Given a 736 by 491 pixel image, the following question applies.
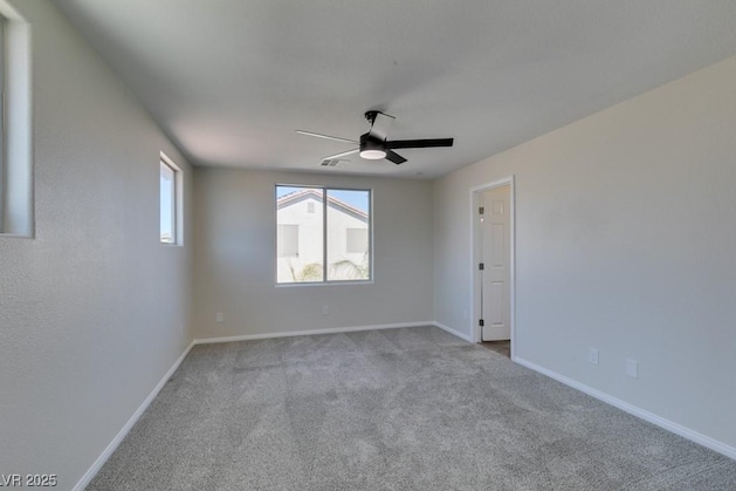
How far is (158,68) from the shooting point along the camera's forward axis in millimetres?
2121

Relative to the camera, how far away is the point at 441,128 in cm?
320

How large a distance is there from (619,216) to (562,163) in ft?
2.50

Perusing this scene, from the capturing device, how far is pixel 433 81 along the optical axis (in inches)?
90.8

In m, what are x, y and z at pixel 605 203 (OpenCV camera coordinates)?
(1.97, -0.35, 2.86)

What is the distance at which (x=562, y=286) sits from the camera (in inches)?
129

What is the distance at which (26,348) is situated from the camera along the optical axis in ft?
4.49

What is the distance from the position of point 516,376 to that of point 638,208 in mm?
1874

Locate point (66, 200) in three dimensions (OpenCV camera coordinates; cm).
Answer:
(-148, -22, 167)

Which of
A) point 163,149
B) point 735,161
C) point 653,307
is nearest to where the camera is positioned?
point 735,161

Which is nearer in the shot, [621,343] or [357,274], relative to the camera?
[621,343]

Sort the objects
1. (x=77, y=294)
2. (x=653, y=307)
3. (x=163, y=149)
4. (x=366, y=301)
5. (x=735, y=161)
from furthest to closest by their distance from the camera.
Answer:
(x=366, y=301) > (x=163, y=149) > (x=653, y=307) > (x=735, y=161) > (x=77, y=294)

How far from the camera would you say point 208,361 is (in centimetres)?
387

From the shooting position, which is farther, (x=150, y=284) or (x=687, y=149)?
(x=150, y=284)

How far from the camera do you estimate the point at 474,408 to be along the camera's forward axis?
108 inches

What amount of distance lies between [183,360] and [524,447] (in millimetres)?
3527

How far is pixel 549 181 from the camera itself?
341 centimetres

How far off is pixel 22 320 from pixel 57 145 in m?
0.80

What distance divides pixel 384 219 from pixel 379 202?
289 millimetres

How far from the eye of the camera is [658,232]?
2487 millimetres

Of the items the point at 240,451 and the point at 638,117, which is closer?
the point at 240,451

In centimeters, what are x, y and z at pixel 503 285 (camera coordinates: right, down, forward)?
(189, 56, 481)

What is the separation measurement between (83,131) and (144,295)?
53.6 inches
